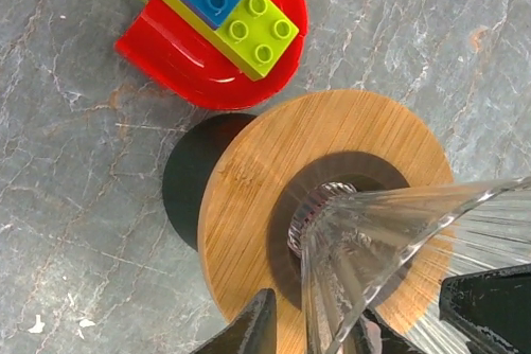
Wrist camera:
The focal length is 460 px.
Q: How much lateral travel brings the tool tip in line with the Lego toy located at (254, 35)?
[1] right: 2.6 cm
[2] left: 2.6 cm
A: 2
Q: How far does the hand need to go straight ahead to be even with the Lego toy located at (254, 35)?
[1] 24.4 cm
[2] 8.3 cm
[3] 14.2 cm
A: 3
